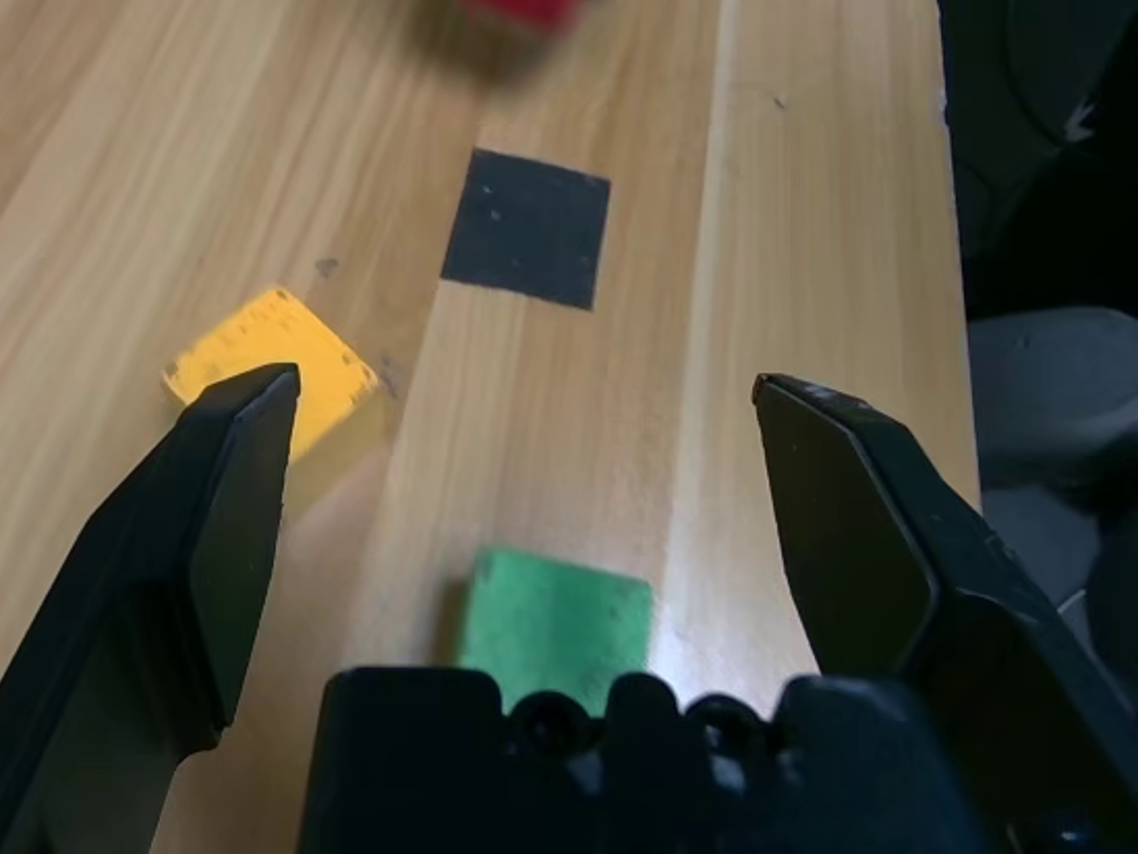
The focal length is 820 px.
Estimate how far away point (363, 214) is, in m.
0.26
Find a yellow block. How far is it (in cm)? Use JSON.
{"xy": [274, 330], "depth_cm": 20.0}
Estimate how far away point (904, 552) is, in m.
0.08
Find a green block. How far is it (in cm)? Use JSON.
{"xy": [550, 624], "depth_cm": 17.2}
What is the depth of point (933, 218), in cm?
28.2
